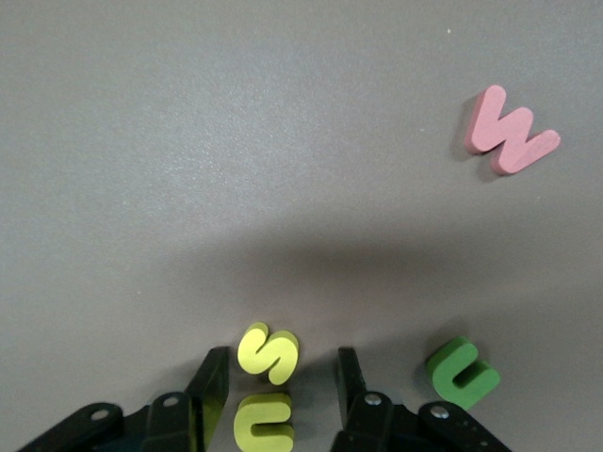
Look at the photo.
To grasp the yellow letters located at (268, 353), the gripper must open about 2.5cm.
